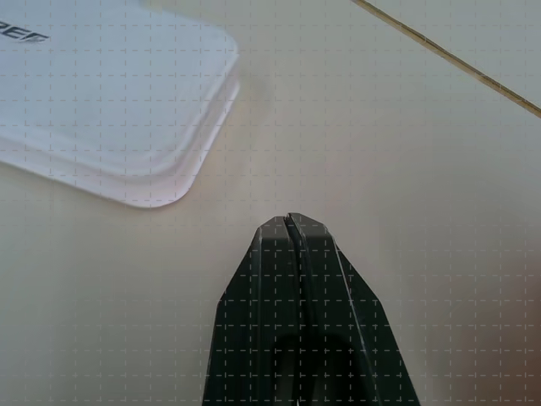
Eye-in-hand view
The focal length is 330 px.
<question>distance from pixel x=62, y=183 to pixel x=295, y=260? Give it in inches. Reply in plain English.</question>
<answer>~3.5 inches</answer>
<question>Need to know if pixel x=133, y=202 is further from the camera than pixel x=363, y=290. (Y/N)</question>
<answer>Y</answer>
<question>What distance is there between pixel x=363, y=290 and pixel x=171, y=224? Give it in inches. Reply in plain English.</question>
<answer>The distance is about 2.8 inches.</answer>
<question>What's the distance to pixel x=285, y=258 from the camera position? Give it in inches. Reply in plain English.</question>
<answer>About 2.7 inches from the camera.</answer>
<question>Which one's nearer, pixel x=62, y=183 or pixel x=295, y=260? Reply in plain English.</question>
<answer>Pixel x=295, y=260 is closer.</answer>
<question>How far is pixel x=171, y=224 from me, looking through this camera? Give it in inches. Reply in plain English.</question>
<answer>4.4 inches.</answer>
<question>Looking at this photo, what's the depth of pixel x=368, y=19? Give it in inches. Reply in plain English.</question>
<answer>Looks like 8.1 inches.</answer>
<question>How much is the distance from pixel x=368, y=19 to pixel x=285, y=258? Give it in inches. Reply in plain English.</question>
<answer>Approximately 7.7 inches.</answer>
